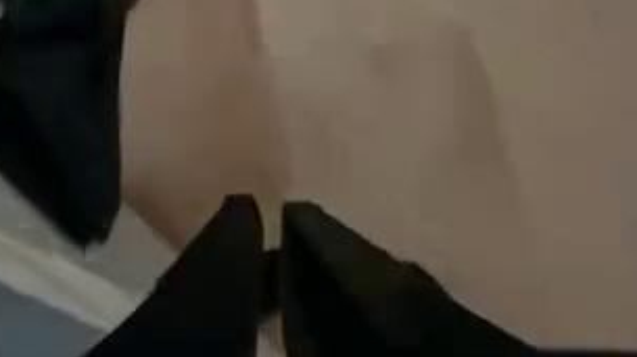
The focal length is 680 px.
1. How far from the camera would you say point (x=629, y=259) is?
Approximately 27.9 cm.
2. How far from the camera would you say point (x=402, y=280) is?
Approximately 7.7 cm.
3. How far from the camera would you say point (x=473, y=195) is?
Approximately 29.0 cm.
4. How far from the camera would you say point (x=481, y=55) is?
Approximately 29.9 cm.
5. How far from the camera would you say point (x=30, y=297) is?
Approximately 27.7 cm.
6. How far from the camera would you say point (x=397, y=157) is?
Approximately 29.6 cm.
